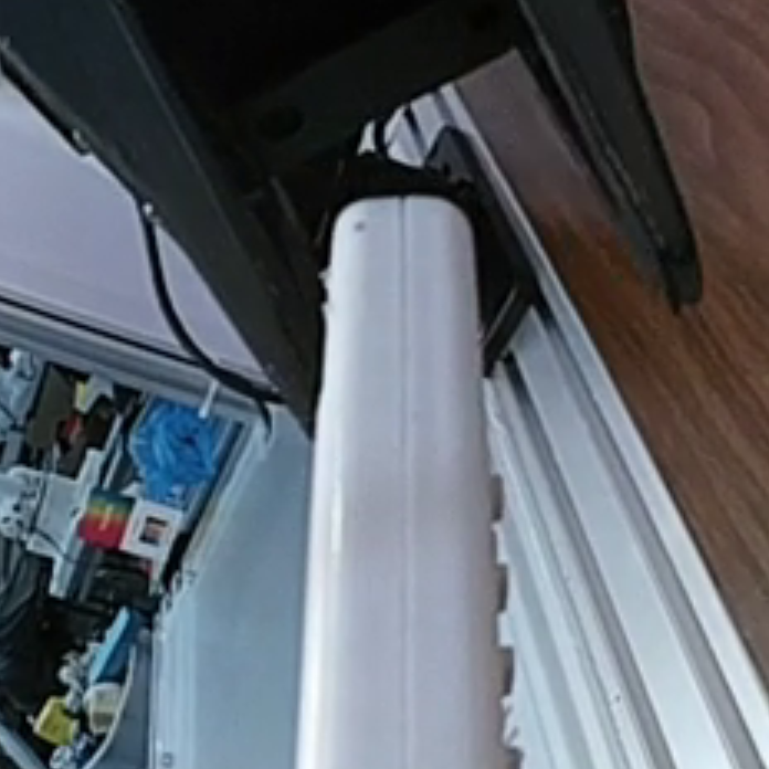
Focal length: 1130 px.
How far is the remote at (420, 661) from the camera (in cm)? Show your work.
Actual size: about 1.5 cm
Edges: (303, 661), (498, 661)
Apparent size = 498 - 303 = 195 px
Distance from the camera = focal length * actual size / apparent size = 1130 * 1.5 / 195 = 8.7 cm
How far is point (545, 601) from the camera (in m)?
0.39
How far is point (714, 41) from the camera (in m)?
0.41
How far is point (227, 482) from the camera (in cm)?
90.1
